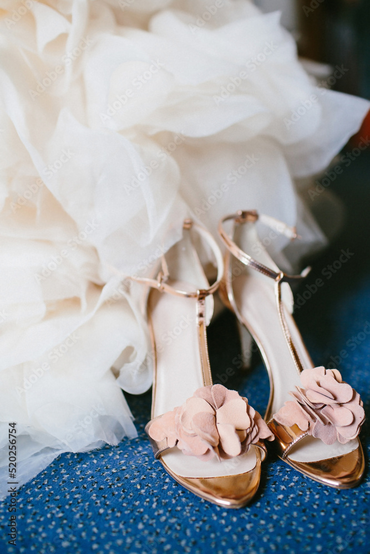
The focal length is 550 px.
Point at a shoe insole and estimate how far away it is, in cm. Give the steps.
Pixel: (183, 359)
Edge pixels: (173, 246), (198, 476)
Apparent size = √((198 − 173)² + (476 − 246)²) = 231 px
True size ≈ 20.2 cm
Depth = focal length × true size / apparent size = 550 × 20.2 / 231 = 48.1 cm
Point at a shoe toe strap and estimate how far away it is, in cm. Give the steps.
Pixel: (166, 446)
Edge pixels: (149, 440), (267, 450)
Apparent size = √((267 − 149)² + (450 − 440)²) = 118 px
True size ≈ 8.4 cm
Depth = focal length × true size / apparent size = 550 × 8.4 / 118 = 39.2 cm
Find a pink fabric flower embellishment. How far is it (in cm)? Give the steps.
Pixel: (211, 424)
Edge pixels: (149, 427), (264, 423)
Apparent size = √((264 − 149)² + (427 − 423)²) = 115 px
True size ≈ 8.0 cm
Depth = focal length × true size / apparent size = 550 × 8.0 / 115 = 38.3 cm
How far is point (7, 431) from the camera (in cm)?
43.0
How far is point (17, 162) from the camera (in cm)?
44.2
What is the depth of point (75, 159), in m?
0.446
